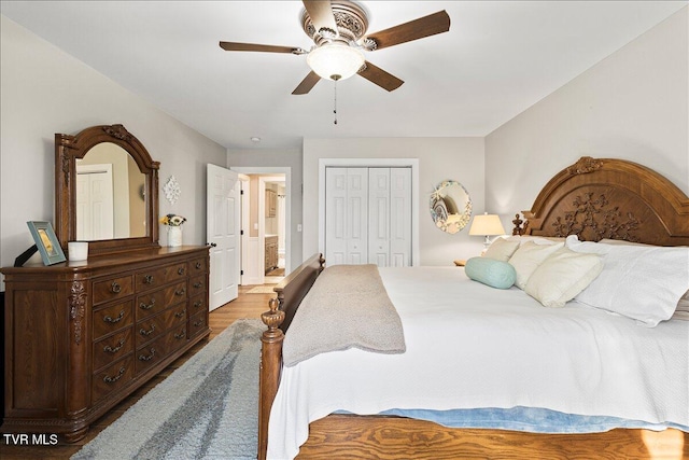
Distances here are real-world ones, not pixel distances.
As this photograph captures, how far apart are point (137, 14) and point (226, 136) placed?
265cm

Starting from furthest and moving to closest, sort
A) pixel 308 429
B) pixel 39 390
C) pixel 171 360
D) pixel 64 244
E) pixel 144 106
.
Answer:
1. pixel 144 106
2. pixel 171 360
3. pixel 64 244
4. pixel 39 390
5. pixel 308 429

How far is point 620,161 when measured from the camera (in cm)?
210

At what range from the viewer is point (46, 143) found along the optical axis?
7.11 feet

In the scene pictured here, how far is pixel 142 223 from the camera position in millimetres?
3047

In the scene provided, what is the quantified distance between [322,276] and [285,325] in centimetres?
73

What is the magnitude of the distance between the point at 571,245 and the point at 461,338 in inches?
52.0

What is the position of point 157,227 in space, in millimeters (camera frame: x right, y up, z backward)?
(-1909, 22, -3205)

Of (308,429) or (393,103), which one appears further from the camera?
(393,103)

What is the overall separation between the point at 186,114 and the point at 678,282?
4221mm

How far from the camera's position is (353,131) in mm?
4184

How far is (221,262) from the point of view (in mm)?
4590

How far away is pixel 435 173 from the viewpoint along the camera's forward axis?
4.44 meters

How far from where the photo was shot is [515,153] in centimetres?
361

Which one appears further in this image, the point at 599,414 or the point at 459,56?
the point at 459,56

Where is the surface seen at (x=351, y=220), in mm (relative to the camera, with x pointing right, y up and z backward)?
(101, 140, -4523)

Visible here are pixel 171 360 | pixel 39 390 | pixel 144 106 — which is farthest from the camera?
pixel 144 106

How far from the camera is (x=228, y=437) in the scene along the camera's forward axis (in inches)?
70.7

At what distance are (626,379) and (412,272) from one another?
1.67 meters

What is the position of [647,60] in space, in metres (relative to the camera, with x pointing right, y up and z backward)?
(1.92, 1.07, -1.98)

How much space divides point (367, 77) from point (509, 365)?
6.03 feet

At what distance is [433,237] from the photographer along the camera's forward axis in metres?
4.43

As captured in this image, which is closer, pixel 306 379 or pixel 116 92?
pixel 306 379
